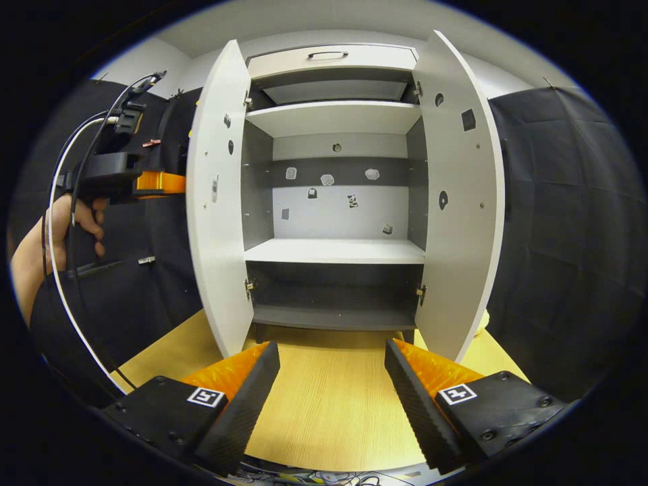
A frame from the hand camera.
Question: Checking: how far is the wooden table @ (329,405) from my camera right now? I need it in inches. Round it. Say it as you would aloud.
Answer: fourteen inches

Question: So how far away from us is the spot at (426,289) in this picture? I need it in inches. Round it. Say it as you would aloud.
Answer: eighteen inches

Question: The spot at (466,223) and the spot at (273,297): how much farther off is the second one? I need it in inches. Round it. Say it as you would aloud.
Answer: seventeen inches

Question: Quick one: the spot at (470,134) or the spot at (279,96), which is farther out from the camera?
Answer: the spot at (279,96)

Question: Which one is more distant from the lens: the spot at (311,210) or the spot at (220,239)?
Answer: the spot at (311,210)

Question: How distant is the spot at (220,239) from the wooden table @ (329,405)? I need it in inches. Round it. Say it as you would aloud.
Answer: nineteen inches

